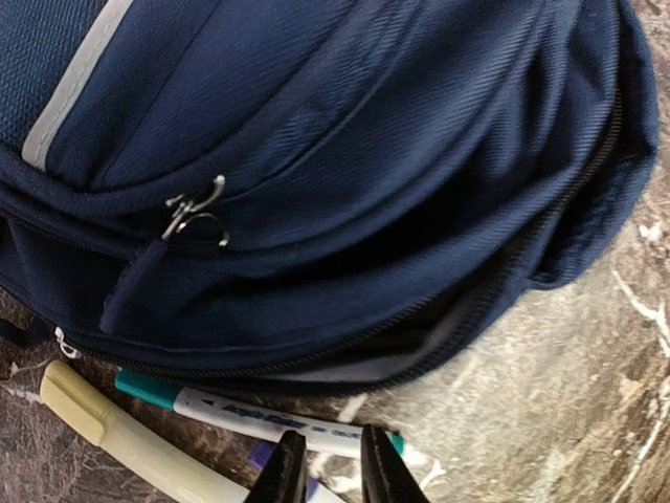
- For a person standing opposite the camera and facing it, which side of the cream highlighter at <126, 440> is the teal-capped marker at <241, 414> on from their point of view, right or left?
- Left
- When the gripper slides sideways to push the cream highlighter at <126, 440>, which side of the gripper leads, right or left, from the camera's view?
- Left
